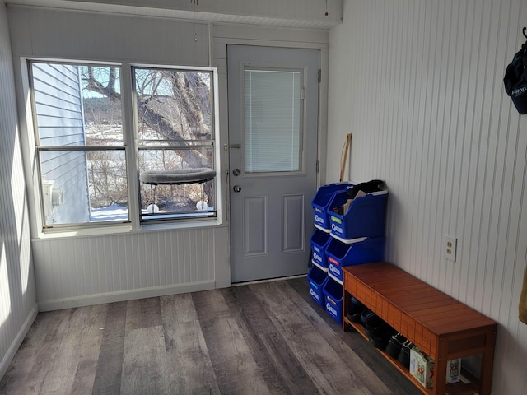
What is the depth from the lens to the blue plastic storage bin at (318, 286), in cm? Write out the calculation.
Opposite edges: (313, 264), (324, 308)
Real size across the view ≈ 37.0 cm
Apparent size = √((324 - 313)² + (308 - 264)²) = 45 px
Focal length ≈ 390 px
Depth = focal length × real size / apparent size = 390 × 37.0 / 45 = 320.7 cm
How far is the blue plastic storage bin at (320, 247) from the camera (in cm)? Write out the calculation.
Opposite edges: (320, 229), (318, 266)
Real size across the view ≈ 29.6 cm
Apparent size = √((320 - 318)² + (266 - 229)²) = 37 px
Depth = focal length × real size / apparent size = 390 × 29.6 / 37 = 312.0 cm
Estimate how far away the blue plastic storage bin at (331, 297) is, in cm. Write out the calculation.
Opposite edges: (328, 276), (341, 324)
Real size across the view ≈ 37.1 cm
Apparent size = √((341 - 328)² + (324 - 276)²) = 50 px
Depth = focal length × real size / apparent size = 390 × 37.1 / 50 = 289.4 cm
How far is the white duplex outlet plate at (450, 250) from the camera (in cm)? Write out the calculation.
Opposite edges: (450, 236), (449, 260)
Real size across the view ≈ 13.2 cm
Apparent size = √((450 - 449)² + (260 - 236)²) = 24 px
Depth = focal length × real size / apparent size = 390 × 13.2 / 24 = 214.5 cm
